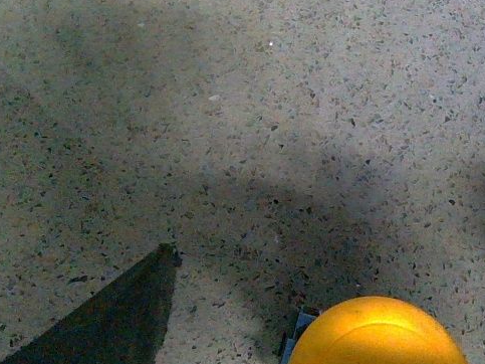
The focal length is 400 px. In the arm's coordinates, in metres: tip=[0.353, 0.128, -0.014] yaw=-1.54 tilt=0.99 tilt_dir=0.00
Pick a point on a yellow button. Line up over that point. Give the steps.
Yellow button: pixel (379, 357)
Going straight down, the gripper lands at: (307, 298)
Error right in the image ~ 0.006 m
Error up in the image ~ -0.023 m
Image right, in the arm's axes = (cos(yaw), sin(yaw)) = (cos(-1.54), sin(-1.54)) = (0.031, -1.000)
Image up, in the arm's axes = (-sin(yaw), cos(yaw)) = (1.000, 0.031)
Move = error right * image right + error up * image up = 0.006 * (0.031, -1.000) + (-0.023) * (1.000, 0.031) = (-0.023, -0.007) m
New position = tip + move = (0.353, 0.128) + (-0.023, -0.007) = (0.330, 0.121) m
Length of the move = sqrt((-0.023)**2 + (-0.007)**2) = 0.024 m
Already lined up (within 0.02 m)? 0.024 >= 0.02, so no
